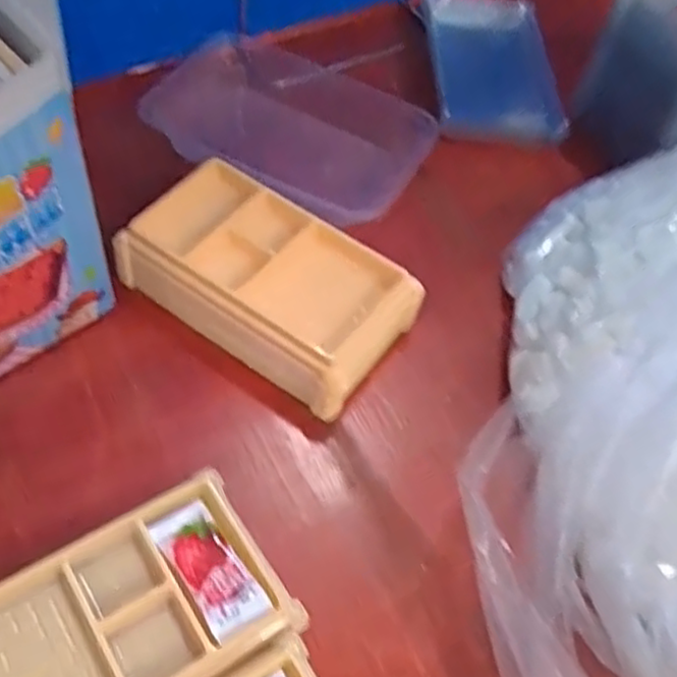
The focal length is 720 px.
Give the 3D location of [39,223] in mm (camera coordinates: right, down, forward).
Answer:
(-124, -48, 288)

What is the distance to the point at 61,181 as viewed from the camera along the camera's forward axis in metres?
0.29

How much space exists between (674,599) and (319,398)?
16.6 cm

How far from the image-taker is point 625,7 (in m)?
0.44

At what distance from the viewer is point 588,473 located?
0.29 m

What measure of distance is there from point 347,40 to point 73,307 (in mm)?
313

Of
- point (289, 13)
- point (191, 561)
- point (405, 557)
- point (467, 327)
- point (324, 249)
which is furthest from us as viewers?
point (289, 13)

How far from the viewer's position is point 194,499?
312 mm

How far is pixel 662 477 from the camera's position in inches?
10.88

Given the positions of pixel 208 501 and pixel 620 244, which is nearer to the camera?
pixel 208 501

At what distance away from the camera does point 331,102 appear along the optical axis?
50.8 centimetres

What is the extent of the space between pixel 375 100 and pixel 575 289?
204 millimetres

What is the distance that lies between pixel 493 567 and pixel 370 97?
329 mm

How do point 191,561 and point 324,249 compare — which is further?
point 324,249

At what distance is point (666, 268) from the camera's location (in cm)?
32.3

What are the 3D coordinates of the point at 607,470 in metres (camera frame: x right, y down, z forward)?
(0.102, 0.051, 0.283)

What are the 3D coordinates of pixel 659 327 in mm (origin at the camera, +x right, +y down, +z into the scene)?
(129, -4, 301)

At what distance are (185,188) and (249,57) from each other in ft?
0.58

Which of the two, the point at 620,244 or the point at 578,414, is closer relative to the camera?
the point at 578,414

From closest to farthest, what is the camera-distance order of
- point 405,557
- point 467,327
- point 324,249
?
point 405,557 → point 324,249 → point 467,327

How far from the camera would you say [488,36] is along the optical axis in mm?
570

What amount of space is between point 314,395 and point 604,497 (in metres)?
0.13

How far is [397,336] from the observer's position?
1.274ft
